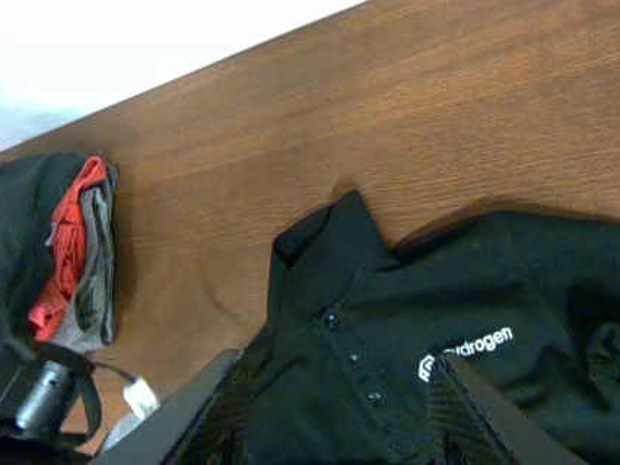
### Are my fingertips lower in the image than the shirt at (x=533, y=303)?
yes

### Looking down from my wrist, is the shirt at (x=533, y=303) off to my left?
no

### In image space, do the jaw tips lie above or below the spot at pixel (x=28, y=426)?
above

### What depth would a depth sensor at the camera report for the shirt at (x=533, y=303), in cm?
37.2

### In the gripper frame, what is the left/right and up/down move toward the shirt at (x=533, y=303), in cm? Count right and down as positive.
(15.3, 15.7)

